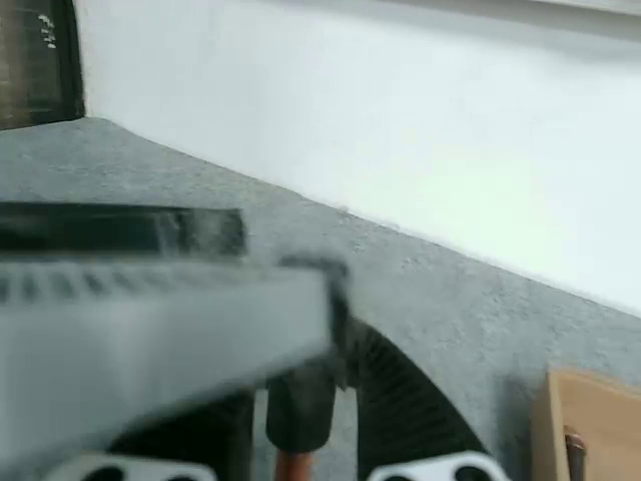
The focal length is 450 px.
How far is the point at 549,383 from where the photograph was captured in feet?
0.860

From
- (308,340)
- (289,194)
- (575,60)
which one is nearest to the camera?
(308,340)

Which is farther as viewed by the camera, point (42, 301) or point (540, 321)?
point (540, 321)

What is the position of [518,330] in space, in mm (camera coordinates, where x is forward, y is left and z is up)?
(370, -151, -73)

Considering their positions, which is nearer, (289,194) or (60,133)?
(289,194)

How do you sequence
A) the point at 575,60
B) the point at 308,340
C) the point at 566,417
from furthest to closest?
1. the point at 575,60
2. the point at 566,417
3. the point at 308,340

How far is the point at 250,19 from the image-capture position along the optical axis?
507 millimetres

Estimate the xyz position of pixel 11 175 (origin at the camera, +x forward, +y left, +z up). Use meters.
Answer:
(0.492, 0.349, 0.071)

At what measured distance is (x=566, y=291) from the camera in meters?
0.437

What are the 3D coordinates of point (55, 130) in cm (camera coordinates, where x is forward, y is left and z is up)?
(63.7, 38.9, 15.5)

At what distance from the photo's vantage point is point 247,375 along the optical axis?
0.099 m

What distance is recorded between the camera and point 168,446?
76 millimetres

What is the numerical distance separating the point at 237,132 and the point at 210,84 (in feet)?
0.220

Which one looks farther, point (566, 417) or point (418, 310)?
point (418, 310)

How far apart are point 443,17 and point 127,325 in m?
0.417

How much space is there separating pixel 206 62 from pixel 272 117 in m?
0.112

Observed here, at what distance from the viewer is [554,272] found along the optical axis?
442 millimetres

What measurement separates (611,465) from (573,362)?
9.3 centimetres

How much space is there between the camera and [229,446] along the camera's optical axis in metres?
0.079

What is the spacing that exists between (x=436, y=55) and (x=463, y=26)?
0.108 feet

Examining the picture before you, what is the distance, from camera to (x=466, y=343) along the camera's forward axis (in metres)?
0.345

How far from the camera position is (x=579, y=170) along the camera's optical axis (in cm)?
39.9

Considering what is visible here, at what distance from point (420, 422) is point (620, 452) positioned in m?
0.258
